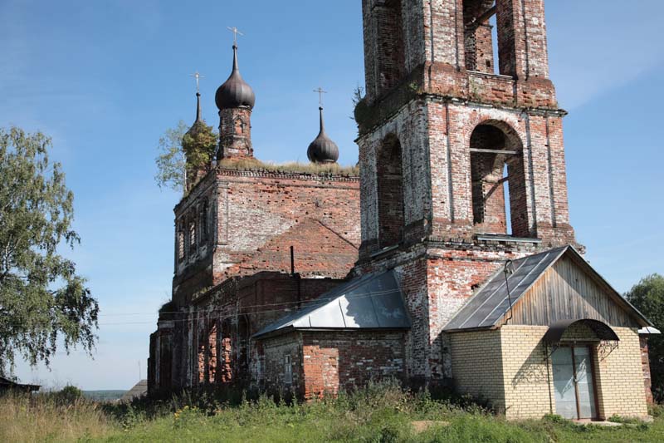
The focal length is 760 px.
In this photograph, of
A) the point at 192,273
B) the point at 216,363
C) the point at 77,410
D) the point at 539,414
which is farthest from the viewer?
the point at 192,273

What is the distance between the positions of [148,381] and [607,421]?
20.8 metres

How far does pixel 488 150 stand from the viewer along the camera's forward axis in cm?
1533

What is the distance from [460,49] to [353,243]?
9.91 m

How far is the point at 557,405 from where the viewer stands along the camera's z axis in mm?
12641

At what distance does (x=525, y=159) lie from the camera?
50.5 feet

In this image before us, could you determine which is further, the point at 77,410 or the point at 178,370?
the point at 178,370

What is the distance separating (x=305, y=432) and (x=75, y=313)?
12.8 m

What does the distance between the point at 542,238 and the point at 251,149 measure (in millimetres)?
13085

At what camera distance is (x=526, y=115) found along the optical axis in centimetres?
1563

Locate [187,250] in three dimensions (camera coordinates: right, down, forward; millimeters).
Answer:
(-5149, 1039, 27328)

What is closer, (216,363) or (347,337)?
(347,337)

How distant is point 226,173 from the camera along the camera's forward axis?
24188 mm

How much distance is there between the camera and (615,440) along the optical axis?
1070 cm

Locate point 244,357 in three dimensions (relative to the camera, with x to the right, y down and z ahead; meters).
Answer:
(-2.30, 3.58, 20.09)

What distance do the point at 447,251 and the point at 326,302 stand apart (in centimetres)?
250

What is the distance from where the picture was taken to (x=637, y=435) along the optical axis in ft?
36.4

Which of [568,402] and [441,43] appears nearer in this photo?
[568,402]

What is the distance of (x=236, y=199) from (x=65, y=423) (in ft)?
40.3

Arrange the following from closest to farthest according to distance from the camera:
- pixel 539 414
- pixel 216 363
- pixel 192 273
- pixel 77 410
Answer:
pixel 539 414
pixel 77 410
pixel 216 363
pixel 192 273

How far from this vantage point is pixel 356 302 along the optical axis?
14.6 meters

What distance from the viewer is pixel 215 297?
22.0 meters

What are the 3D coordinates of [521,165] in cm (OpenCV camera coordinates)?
(383, -112, 1545)
